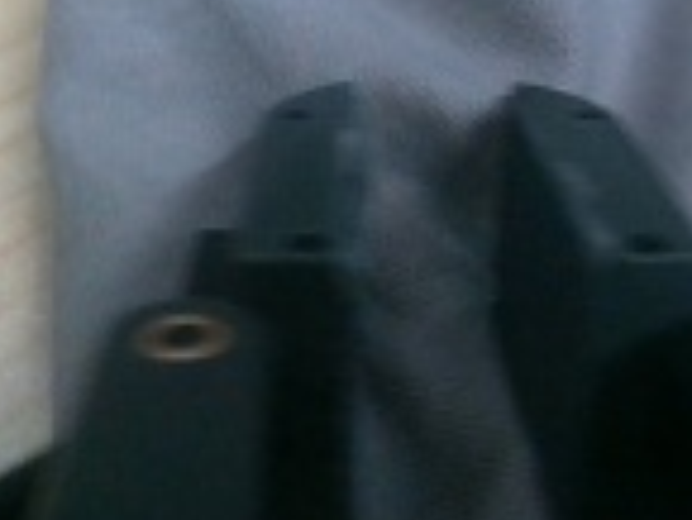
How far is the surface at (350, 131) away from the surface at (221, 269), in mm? 22 mm.
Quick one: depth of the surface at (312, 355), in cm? 7.7 cm.
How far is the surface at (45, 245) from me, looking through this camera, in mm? 104 mm.
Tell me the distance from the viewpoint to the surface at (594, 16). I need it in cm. 11.3 cm.
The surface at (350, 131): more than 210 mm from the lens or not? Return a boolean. False
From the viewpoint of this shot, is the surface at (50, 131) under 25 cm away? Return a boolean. True
